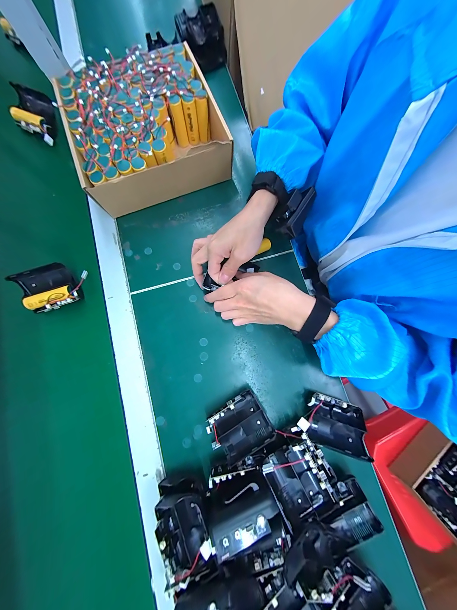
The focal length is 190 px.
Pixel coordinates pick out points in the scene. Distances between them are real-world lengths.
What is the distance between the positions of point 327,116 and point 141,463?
1.786 feet

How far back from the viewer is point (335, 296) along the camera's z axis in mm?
303

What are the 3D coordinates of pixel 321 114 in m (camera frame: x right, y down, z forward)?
(0.121, -0.248, 0.252)

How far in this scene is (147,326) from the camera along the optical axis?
324mm

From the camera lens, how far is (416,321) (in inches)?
8.40

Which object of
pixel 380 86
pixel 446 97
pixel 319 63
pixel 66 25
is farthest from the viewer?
pixel 66 25

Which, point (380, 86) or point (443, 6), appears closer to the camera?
point (443, 6)

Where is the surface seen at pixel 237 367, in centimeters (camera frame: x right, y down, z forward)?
(1.4, 10.1, 31.6)

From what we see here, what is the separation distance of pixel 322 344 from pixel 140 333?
0.910 feet

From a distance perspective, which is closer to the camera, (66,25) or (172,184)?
(172,184)

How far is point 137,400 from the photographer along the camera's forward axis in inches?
11.92

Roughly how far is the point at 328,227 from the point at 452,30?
0.566 feet

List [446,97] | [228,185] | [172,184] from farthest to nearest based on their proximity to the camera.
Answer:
[228,185] → [172,184] → [446,97]

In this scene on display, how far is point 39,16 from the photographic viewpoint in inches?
12.27

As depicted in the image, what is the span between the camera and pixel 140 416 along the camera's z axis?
0.984 feet

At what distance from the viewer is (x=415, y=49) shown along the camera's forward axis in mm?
157

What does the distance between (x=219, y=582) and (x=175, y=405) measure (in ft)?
0.619

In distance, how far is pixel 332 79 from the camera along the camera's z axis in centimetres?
22.8

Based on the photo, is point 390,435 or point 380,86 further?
point 390,435

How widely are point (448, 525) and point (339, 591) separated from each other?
47.7 centimetres

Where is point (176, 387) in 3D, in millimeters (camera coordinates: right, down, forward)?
(-83, 132, 311)

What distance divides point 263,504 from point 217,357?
7.13 inches

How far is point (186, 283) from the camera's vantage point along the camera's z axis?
1.113 feet
